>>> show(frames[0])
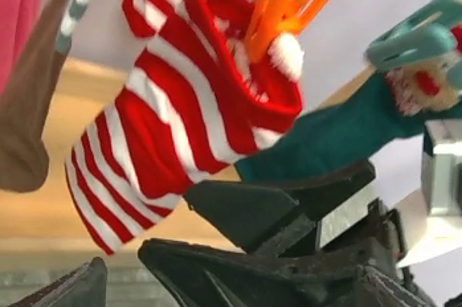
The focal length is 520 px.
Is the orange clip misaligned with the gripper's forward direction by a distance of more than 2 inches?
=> Nope
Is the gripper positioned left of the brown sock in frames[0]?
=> Nope
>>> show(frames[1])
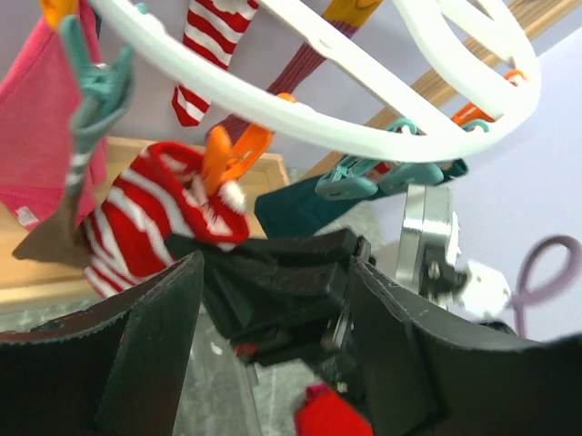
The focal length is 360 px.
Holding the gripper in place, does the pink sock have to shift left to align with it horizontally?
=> Nope
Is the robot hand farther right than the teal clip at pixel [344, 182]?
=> Nope
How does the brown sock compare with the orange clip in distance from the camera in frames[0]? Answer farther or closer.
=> farther
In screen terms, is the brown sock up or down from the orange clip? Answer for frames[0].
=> down
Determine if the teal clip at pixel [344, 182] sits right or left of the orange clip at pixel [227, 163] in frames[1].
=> right
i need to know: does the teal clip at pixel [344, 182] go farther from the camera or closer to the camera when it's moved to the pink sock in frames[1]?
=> farther
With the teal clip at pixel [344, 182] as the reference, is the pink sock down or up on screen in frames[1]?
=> up
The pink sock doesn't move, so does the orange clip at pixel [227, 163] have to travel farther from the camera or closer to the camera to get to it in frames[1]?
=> farther
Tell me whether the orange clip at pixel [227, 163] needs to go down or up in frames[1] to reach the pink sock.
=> up
